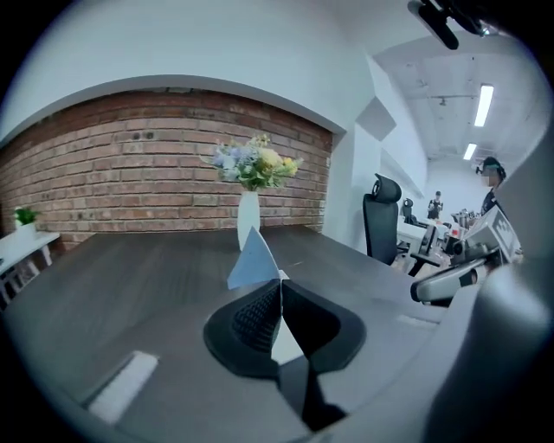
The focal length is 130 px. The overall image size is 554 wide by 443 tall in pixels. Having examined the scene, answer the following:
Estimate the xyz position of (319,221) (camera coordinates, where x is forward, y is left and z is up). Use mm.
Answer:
(943, -301, -14)

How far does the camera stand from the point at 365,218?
65.2 centimetres

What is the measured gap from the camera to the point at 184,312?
0.179 meters

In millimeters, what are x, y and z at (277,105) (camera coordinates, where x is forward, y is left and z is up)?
(539, 9, 581)

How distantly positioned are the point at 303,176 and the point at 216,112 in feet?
1.942

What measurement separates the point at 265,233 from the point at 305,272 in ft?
1.090

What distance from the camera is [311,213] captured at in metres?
0.884

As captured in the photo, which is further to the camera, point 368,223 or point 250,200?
point 368,223

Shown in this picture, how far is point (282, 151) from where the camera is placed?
0.686 m

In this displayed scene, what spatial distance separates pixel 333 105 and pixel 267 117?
1.369 feet

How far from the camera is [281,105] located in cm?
54.5

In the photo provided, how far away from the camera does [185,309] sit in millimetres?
187

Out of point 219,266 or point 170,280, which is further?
point 219,266

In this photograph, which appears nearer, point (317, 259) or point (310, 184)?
point (317, 259)

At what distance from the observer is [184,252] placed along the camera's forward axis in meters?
0.377

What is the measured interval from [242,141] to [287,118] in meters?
0.312

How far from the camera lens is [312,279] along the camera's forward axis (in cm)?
32.6
